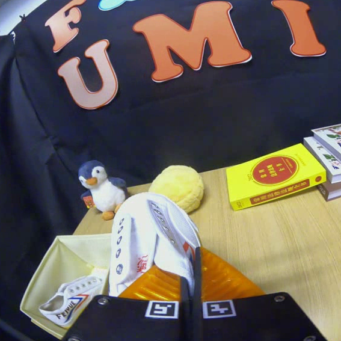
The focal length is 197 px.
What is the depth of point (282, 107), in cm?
62.0
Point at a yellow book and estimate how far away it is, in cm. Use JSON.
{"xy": [274, 183], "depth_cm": 46.5}
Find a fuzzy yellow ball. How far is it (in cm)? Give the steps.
Location: (179, 186)
Edges: (160, 174), (203, 198)
Span in the image = √((203 − 160)² + (198 − 174)²) = 49 px
True span ≈ 13.6 cm
Distance = focal length × true span / span in the image = 197 × 13.6 / 49 = 54.7 cm
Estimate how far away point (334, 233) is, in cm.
32.0
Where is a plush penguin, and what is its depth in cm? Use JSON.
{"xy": [101, 187], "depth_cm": 60.1}
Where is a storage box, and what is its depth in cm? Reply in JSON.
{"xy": [52, 265], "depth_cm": 30.8}
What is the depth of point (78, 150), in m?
0.877
